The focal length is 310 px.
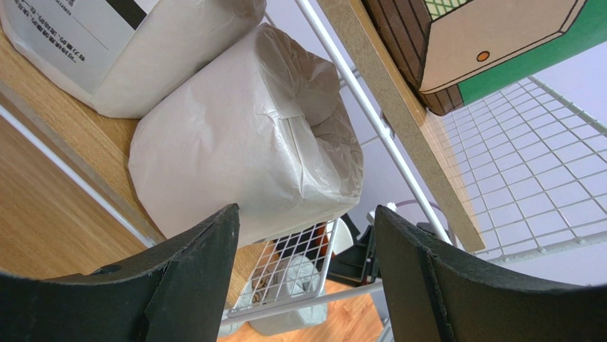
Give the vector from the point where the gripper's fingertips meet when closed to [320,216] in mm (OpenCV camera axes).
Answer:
(7, 3, 7)

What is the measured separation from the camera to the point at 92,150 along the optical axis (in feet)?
0.583

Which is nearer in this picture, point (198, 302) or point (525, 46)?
point (198, 302)

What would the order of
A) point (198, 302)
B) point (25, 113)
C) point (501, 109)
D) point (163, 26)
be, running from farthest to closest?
point (501, 109) > point (25, 113) > point (163, 26) > point (198, 302)

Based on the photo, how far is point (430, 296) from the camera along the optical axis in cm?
8.2

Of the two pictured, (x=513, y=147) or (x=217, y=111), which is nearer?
(x=217, y=111)

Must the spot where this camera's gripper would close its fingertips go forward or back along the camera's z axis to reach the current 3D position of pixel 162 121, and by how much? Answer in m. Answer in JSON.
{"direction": "forward", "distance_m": 0.019}

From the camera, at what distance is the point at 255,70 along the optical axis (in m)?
0.137

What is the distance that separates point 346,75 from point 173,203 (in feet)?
0.391

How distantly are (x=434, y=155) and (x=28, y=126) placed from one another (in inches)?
8.06

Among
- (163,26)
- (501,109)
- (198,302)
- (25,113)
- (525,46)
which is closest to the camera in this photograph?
(198,302)

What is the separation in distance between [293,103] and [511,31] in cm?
9.2

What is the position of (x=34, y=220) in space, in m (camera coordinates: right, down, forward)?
(-0.300, 0.051, 0.334)

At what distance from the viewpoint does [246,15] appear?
15.6 cm

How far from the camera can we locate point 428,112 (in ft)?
0.551

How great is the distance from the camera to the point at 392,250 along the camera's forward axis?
117 millimetres

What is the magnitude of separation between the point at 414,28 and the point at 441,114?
56 mm

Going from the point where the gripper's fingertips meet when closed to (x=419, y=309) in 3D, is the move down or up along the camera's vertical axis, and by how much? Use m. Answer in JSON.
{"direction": "down", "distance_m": 0.021}

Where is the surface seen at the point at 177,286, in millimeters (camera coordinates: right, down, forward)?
(-33, 29, 78)

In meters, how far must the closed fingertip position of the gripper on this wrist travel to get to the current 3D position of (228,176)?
0.041

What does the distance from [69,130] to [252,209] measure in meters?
0.116

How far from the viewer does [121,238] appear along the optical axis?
399 mm

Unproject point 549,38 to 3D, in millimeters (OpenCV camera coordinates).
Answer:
(92, -52, 116)

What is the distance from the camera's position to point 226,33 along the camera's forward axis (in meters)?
0.155

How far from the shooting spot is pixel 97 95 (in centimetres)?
17.0

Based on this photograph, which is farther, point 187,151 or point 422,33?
point 187,151

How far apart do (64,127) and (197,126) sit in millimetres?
83
